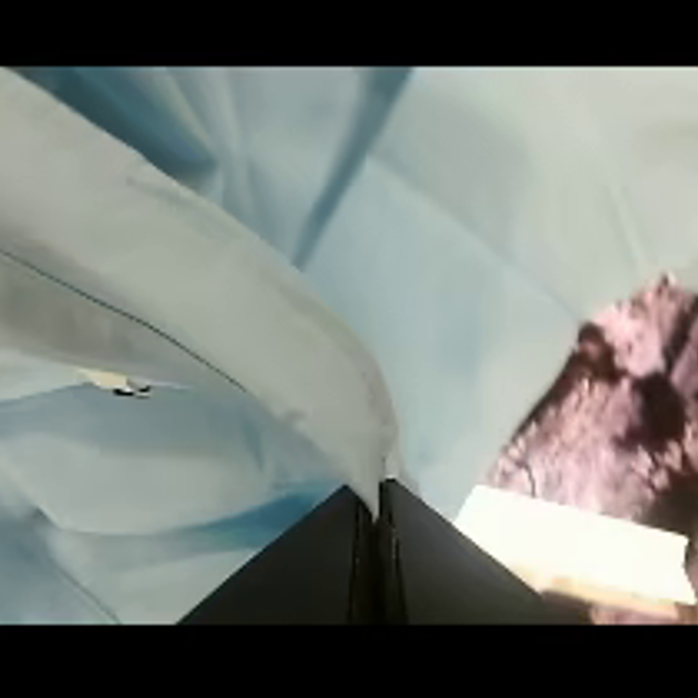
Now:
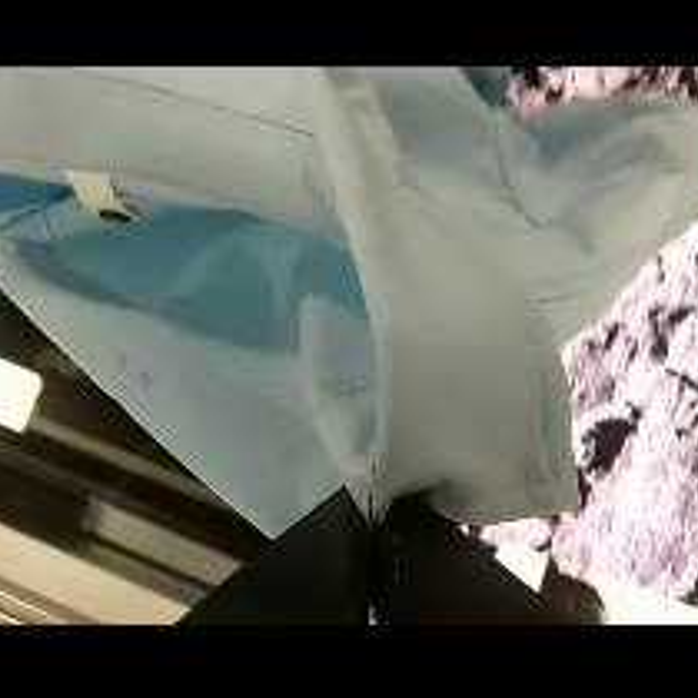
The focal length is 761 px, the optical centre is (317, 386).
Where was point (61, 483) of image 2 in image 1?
out of view
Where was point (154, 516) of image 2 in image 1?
out of view
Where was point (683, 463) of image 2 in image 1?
[602, 458]
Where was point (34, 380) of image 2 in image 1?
out of view
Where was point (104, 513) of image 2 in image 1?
out of view
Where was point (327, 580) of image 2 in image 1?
on the gripper
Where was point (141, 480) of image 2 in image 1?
out of view
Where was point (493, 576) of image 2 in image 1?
on the gripper
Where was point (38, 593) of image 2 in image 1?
out of view
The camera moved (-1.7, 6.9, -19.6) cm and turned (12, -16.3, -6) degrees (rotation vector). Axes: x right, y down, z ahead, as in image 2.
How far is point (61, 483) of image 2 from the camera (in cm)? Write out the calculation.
Match in image 1: out of view, so can't triangulate
Depth ≈ 56.0 cm
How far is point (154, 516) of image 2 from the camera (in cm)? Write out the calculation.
Match in image 1: out of view, so can't triangulate
Depth ≈ 54.5 cm
